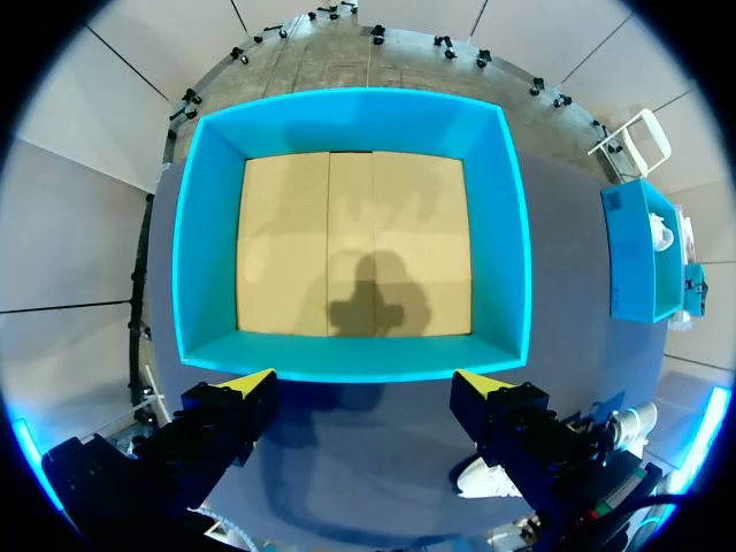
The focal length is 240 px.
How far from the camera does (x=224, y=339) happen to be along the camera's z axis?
27.8 cm

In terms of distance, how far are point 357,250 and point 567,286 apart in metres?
0.40

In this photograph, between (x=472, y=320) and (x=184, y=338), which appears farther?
(x=472, y=320)

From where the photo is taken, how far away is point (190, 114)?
104.4 centimetres

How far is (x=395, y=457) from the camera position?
34.4cm

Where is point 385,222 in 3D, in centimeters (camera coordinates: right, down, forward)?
(2.8, -8.4, 33.8)

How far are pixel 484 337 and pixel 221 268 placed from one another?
0.38 m

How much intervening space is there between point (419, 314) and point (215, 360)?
0.27 m

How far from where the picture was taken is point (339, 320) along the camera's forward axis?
339 mm

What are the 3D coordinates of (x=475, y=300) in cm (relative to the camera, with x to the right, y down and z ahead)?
(15.9, 2.8, 32.9)

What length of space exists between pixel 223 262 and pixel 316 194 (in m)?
0.17

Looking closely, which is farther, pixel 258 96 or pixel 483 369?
pixel 258 96

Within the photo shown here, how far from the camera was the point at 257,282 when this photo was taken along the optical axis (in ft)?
1.11

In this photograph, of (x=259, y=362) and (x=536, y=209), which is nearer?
(x=259, y=362)

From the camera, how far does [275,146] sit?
1.006ft

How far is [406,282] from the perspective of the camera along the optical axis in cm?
33.9

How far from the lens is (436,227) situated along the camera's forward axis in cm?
33.8
